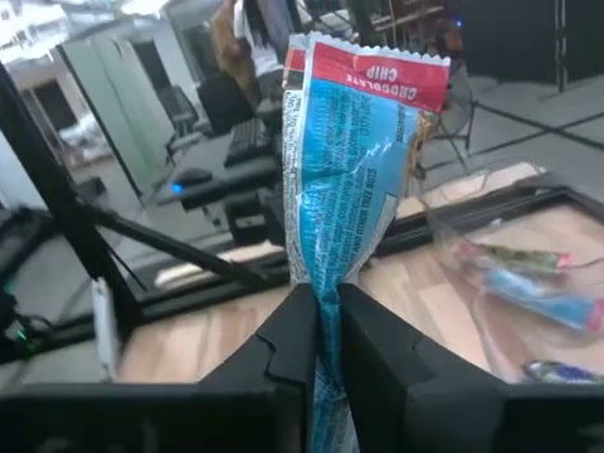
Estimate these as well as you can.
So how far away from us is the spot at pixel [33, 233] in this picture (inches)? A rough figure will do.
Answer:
About 30 in.
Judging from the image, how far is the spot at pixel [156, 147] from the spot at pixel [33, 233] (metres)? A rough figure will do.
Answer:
About 4.05 m.
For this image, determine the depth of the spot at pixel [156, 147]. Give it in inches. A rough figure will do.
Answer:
About 179 in.
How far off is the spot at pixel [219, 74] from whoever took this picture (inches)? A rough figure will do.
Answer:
About 108 in.
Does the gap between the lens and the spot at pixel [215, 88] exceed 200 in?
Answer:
No.
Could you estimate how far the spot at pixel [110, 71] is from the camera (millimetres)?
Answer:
About 4056 mm.
